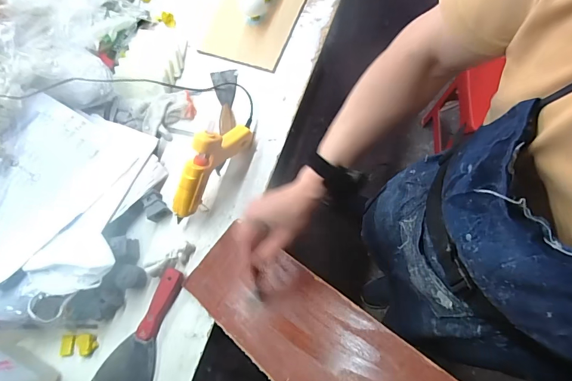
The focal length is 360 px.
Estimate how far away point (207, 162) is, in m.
0.630
